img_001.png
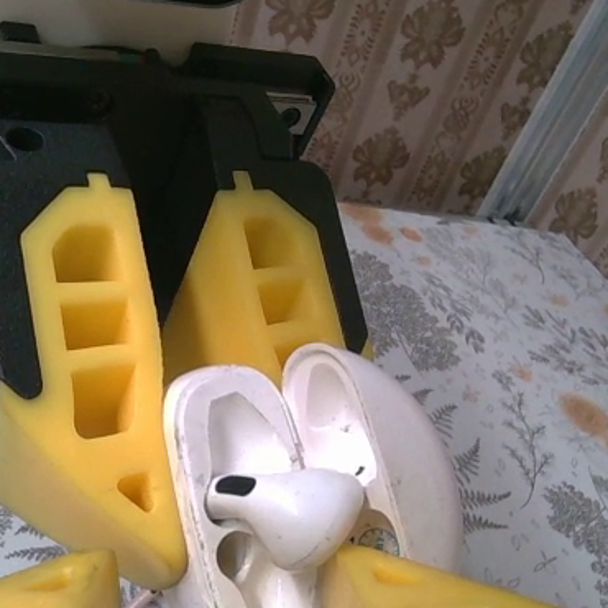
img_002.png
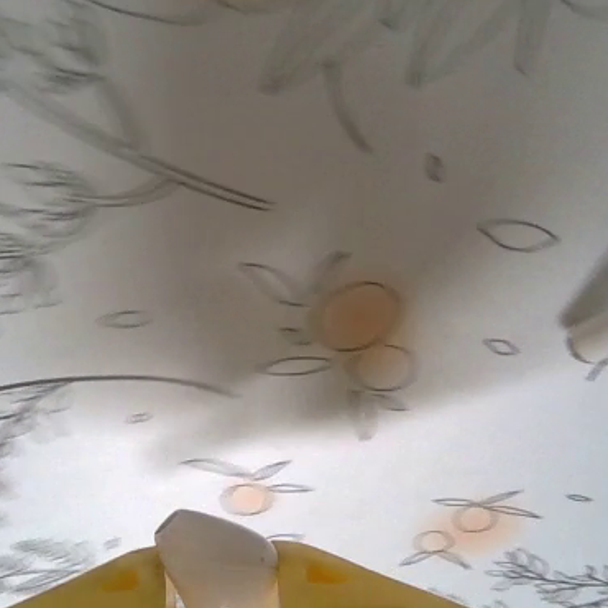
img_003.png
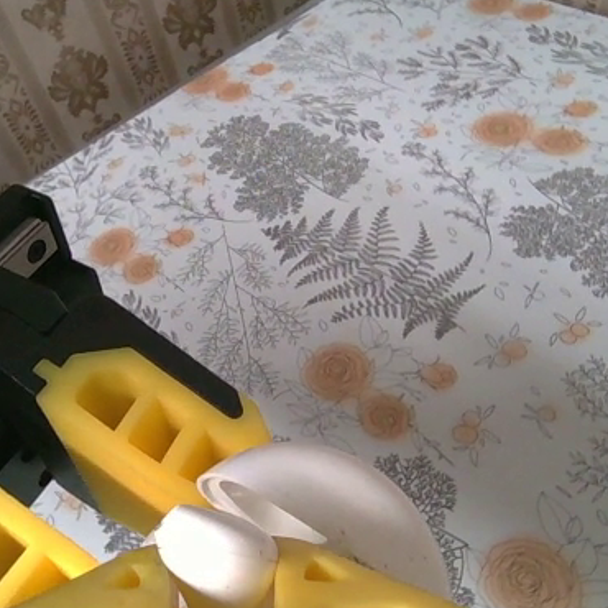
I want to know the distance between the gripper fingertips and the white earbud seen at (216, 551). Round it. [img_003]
Around 0.02 meters, I'd say.
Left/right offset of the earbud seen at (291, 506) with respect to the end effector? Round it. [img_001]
Just about 0.01 meters to the right.
